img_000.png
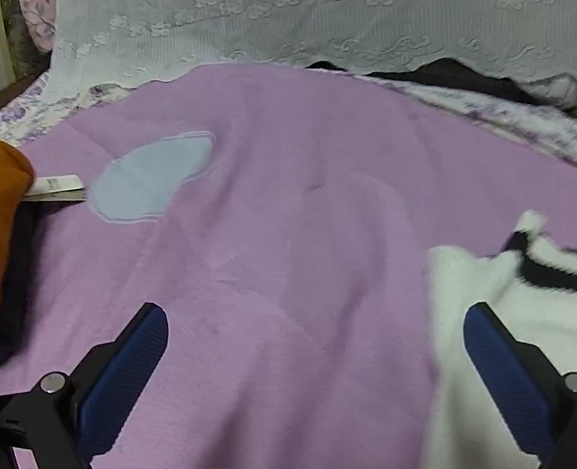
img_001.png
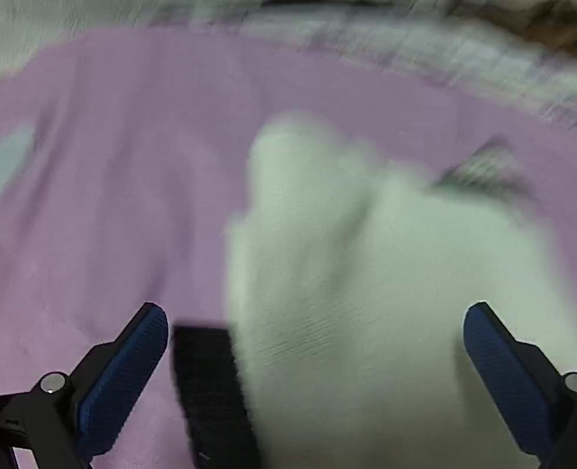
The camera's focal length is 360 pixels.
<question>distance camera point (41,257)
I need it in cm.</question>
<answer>20.6</answer>
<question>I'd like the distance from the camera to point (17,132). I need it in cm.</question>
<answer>30.6</answer>
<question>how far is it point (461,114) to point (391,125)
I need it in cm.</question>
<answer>7.3</answer>
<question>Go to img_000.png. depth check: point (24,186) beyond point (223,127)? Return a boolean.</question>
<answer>False</answer>
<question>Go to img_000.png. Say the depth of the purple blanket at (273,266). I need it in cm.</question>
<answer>25.6</answer>
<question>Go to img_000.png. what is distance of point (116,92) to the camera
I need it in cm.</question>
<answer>62.2</answer>
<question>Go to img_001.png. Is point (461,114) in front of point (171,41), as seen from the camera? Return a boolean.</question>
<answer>True</answer>
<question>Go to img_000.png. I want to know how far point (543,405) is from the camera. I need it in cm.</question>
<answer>5.7</answer>
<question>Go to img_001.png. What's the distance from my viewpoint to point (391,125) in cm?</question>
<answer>28.7</answer>
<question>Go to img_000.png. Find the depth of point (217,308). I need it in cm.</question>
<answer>22.8</answer>
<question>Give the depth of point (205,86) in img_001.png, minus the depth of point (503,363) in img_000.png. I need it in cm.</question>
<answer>25.1</answer>
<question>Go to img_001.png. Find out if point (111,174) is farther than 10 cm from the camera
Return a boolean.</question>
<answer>True</answer>
